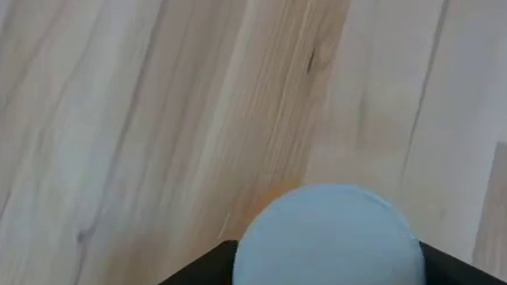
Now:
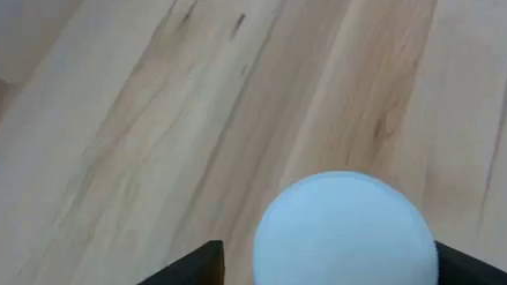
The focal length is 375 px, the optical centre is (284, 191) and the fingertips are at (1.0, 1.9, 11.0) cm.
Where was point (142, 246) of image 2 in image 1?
[68, 203]
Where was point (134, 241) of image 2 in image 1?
[59, 198]
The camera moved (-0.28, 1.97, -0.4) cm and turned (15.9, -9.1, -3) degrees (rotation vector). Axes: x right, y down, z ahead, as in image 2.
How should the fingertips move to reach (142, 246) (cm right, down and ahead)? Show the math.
Match in image 1: (68, 203)
Lens distortion: small
Corrected for the turn = (68, 203) rotated by (-15.9, 9.1, 3) degrees = (131, 296)
Disparity in y = 296 − 246 = 50 px
Pixels from centre = 296 − 191 = 105 px
Depth = (focal length × move down − pixels from centre × move ahead) / disparity = (375 × 1.97 − 105 × (-0.4)) / 50 = (738.75 − (-42)) / 50 = 780.75 / 50 = 15.6 cm
Right of the camera = (x − centre x) × depth / focal length = (142 − 284) × 15.6 / 375 = -5.9 cm
Down from the camera = (y − centre y) × depth / focal length = (246 − 191) × 15.6 / 375 = 2.3 cm
From the fingertips = (right, down, depth) − fingertips = (-5.9, 2.3, 15.6) − (1.0, 1.9, 11.0) = (-6.9, 0.4, 4.6) cm
Would the fingertips close on that exact spot? no
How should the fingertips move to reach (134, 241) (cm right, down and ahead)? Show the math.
Match in image 1: (59, 198)
Lens distortion: small
Corrected for the turn = (59, 198) rotated by (-15.9, 9.1, 3) degrees = (124, 291)
Disparity in y = 291 − 241 = 50 px
Pixels from centre = 291 − 191 = 100 px
Depth = (focal length × move down − pixels from centre × move ahead) / disparity = (375 × 1.97 − 100 × (-0.4)) / 50 = (738.75 − (-40)) / 50 = 778.75 / 50 = 15.6 cm
Right of the camera = (x − centre x) × depth / focal length = (134 − 284) × 15.6 / 375 = -6.2 cm
Down from the camera = (y − centre y) × depth / focal length = (241 − 191) × 15.6 / 375 = 2.1 cm
From the fingertips = (right, down, depth) − fingertips = (-6.2, 2.1, 15.6) − (1.0, 1.9, 11.0) = (-7.2, 0.2, 4.6) cm
Would the fingertips close on that exact spot? no
